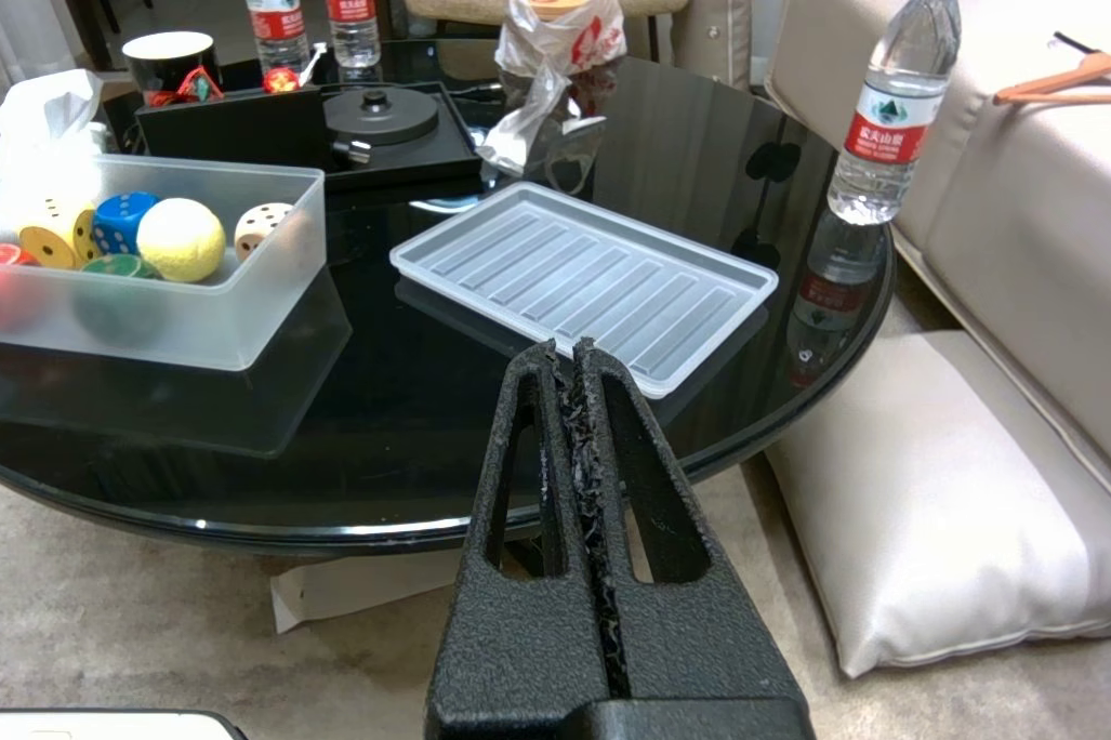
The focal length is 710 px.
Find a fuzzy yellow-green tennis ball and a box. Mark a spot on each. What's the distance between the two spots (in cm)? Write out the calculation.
Fuzzy yellow-green tennis ball: pixel (180, 236), depth ≈ 52.6 cm
Box: pixel (204, 322), depth ≈ 45.0 cm
Difference in the image plane ≈ 8.7 cm
Depth difference = 52.6 − 45.0 = 7.6 cm
Straight-line distance = √(difference in the image plane² + depth difference²) = √(8.7² + 7.6²) = 11.6 cm
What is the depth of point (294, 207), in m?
0.505
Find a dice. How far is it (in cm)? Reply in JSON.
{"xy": [122, 209], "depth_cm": 55.3}
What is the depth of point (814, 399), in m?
0.480
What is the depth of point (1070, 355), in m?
0.810
